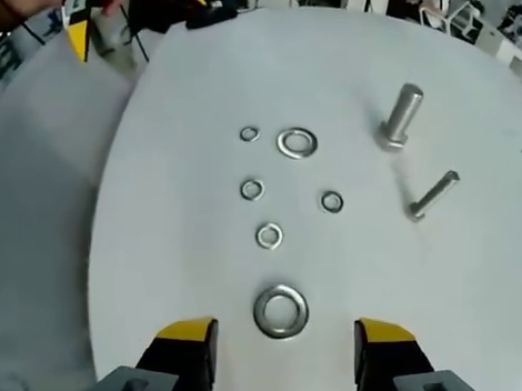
A gripper closing on the washer @ (x=282, y=291) needs an opening of about 35 mm.
The camera's distance to the washer @ (x=282, y=291) comes out to 147 mm.
